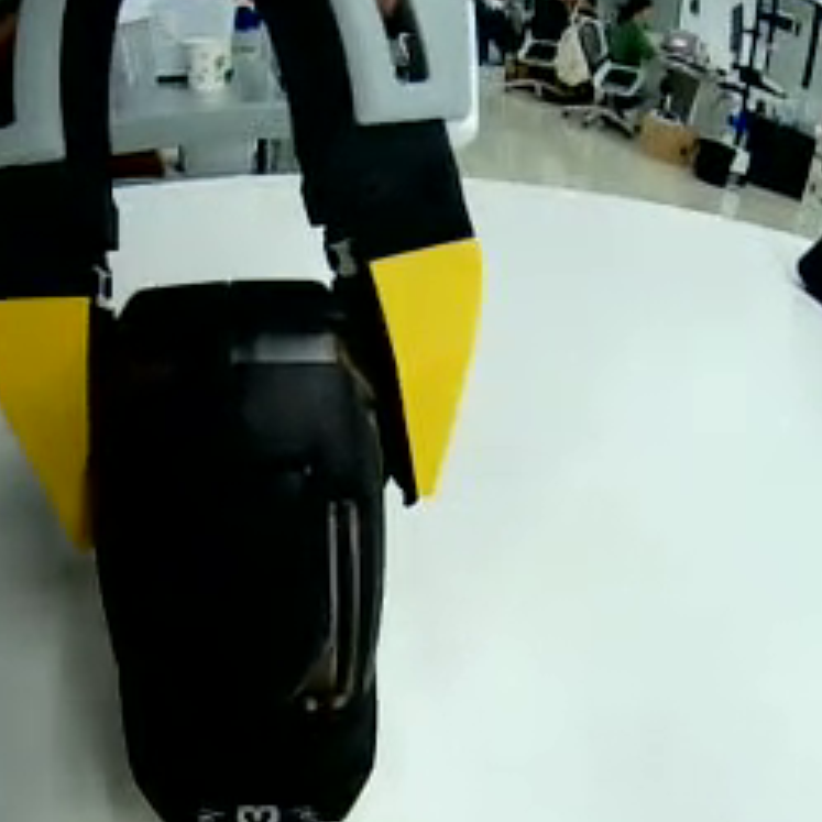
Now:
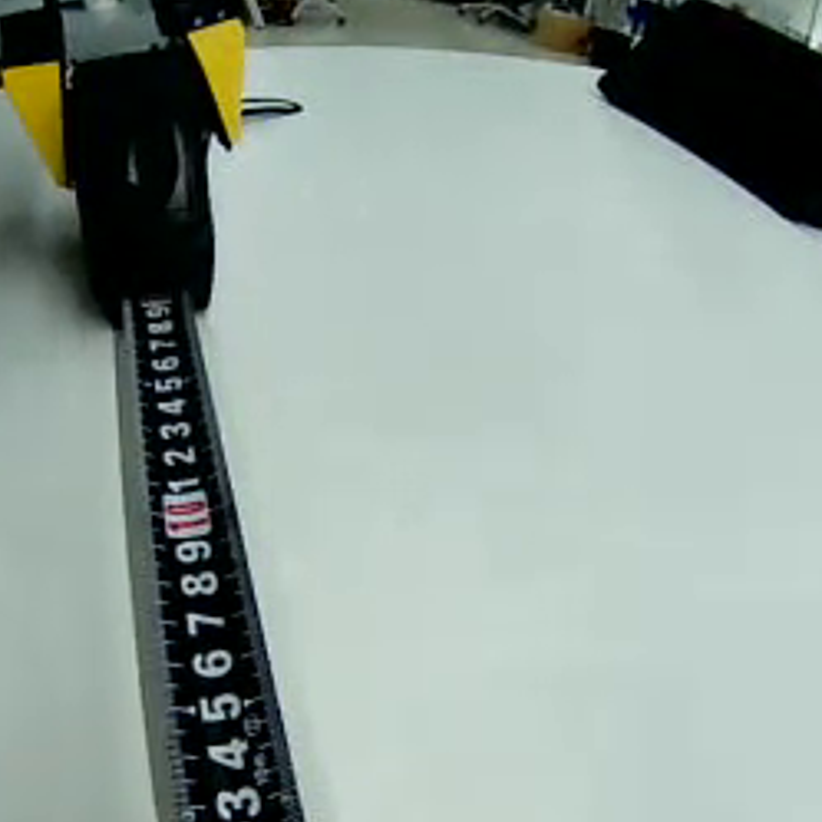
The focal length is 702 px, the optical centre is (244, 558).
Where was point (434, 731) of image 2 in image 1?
out of view
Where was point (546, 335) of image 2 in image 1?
[802, 812]
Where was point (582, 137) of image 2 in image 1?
[791, 350]
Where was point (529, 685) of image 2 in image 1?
out of view
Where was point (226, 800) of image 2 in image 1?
moved
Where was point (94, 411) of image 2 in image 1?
out of view
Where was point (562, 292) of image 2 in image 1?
[821, 704]
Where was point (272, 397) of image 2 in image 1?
out of view
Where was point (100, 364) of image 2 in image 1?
out of view
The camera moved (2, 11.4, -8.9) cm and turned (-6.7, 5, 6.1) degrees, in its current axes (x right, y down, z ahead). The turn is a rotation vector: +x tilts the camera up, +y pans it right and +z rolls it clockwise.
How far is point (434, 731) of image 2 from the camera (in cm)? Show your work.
In image 1: out of view, so can't triangulate
Depth by eye ~ 14.6 cm
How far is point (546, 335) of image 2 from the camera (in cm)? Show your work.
In image 1: (802, 812)
Lens distortion: too large to triangulate
Depth by eye ~ 22.9 cm
